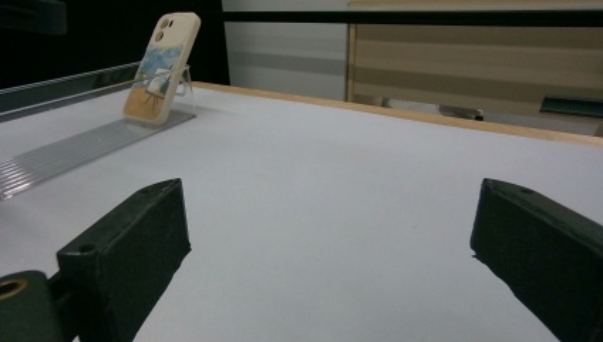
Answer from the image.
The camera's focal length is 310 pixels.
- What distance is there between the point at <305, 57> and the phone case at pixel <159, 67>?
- 1.241 m
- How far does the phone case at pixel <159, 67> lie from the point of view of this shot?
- 0.427 m
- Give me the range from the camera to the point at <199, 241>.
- 0.227 m
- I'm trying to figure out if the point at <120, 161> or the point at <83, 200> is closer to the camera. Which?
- the point at <83, 200>
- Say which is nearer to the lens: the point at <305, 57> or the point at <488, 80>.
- the point at <488, 80>
